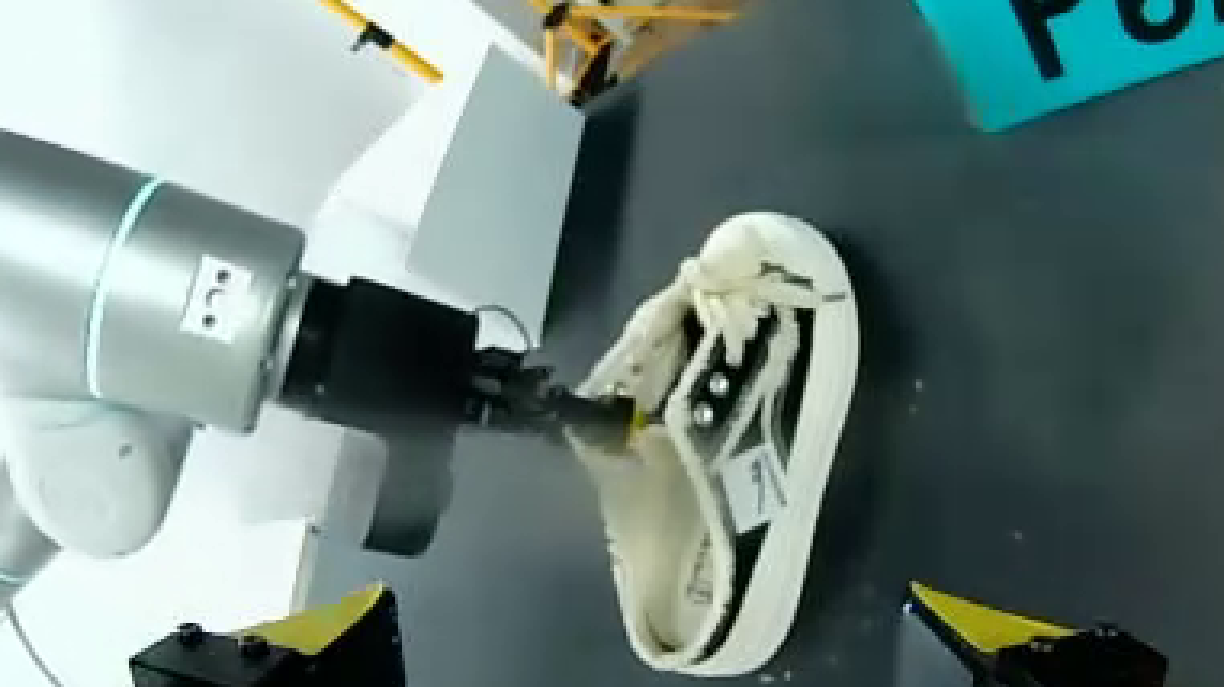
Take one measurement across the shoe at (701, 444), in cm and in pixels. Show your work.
Real size ≈ 24.4 cm
Opposite edges: (646, 659), (762, 214)
Apparent size = √((762 - 646)² + (659 - 214)²) = 460 px
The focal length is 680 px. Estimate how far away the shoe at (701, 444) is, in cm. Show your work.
Distance from the camera = focal length × real size / apparent size = 680 × 24.4 / 460 = 36.1 cm
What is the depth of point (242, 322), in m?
0.223
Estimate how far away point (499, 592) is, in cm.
47.5
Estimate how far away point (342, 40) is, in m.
1.778
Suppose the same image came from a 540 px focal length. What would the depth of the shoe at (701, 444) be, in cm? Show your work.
Distance from the camera = focal length × real size / apparent size = 540 × 24.4 / 460 = 28.6 cm
